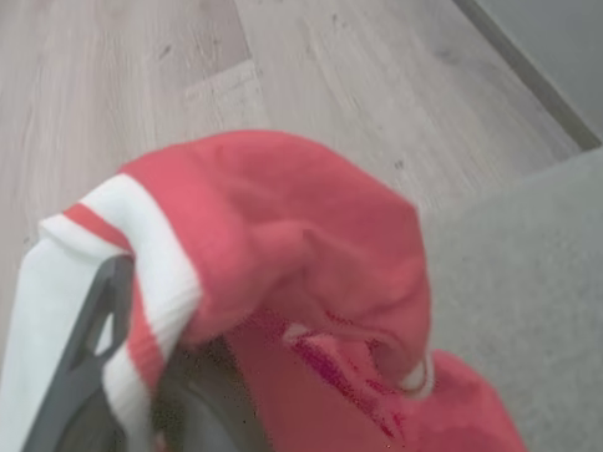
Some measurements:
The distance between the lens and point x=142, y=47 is 117 cm.
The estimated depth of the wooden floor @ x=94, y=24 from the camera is 130 cm.
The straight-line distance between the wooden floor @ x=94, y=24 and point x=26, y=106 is 27 cm.
